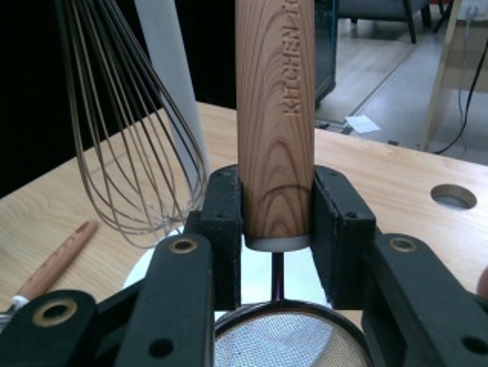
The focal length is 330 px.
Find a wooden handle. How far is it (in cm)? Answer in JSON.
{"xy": [275, 23], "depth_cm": 8.9}
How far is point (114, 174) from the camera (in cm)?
51.4
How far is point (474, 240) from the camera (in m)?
0.347
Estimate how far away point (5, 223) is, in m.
0.446
